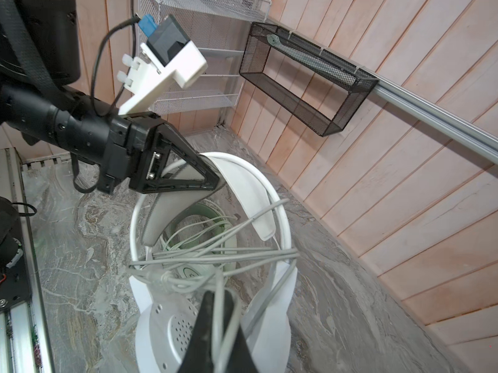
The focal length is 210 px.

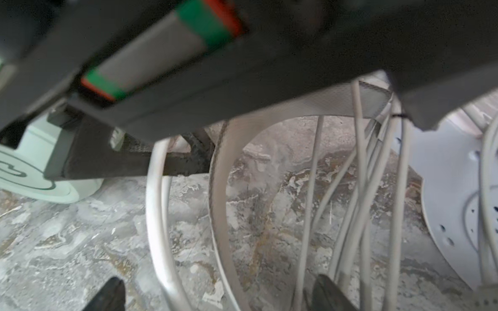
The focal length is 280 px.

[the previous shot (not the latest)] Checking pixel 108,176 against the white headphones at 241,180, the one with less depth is pixel 108,176.
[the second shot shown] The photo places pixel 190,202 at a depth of 19.7 cm.
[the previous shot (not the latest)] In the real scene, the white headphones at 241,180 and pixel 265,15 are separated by 65.1 cm, point to point.
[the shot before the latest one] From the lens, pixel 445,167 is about 53.9 cm away.
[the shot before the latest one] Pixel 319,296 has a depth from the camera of 55.4 cm.
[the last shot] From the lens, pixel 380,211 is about 20.7 cm away.
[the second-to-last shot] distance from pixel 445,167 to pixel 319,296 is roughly 39.2 cm
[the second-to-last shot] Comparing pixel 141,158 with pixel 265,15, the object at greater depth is pixel 265,15.
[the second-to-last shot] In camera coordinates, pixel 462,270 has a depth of 57.0 cm.
